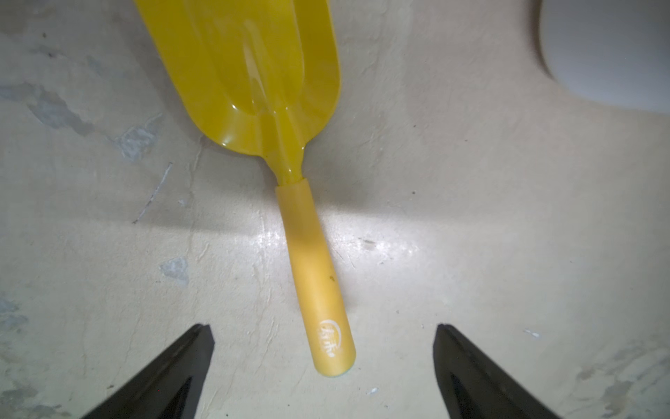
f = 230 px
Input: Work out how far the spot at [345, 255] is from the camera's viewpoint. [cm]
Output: Its depth is about 14.1 cm.
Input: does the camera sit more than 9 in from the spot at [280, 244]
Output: No
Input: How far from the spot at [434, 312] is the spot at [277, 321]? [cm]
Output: About 10.7 cm.
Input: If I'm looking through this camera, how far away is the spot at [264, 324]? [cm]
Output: The spot at [264, 324] sits about 15.3 cm away.
